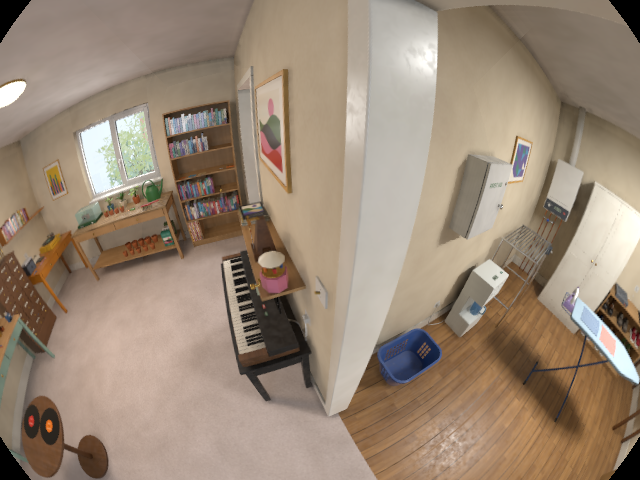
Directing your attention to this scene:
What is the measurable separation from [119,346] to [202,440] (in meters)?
1.41

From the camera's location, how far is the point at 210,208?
9.516 feet

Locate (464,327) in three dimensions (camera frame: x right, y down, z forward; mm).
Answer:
(1374, 832, 1737)

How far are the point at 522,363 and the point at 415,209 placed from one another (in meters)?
2.48

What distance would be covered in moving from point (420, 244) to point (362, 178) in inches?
37.78

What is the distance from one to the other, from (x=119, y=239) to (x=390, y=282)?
406.2 centimetres

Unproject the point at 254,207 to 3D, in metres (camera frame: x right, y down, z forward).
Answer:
(-0.449, -0.223, 1.498)

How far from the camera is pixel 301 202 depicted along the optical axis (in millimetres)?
749

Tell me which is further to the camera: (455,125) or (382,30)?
(455,125)

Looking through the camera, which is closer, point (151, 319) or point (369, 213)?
point (369, 213)

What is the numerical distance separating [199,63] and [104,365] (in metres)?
3.73

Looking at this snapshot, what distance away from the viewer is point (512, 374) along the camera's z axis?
134.3cm

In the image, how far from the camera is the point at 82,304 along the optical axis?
185.2 centimetres

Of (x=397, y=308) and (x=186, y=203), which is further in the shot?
(x=186, y=203)

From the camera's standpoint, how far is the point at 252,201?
2719 mm

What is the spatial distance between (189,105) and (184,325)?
2.71 metres

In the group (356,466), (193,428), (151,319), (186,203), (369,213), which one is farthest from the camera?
(186,203)

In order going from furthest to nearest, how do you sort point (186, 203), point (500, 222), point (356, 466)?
point (186, 203) → point (500, 222) → point (356, 466)

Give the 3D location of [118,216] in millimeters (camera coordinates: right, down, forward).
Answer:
(-2684, -313, 2160)

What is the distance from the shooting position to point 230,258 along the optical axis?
1.70 m

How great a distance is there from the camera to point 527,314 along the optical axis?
1883 millimetres

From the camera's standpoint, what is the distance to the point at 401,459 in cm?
97.9

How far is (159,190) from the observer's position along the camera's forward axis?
2500 millimetres
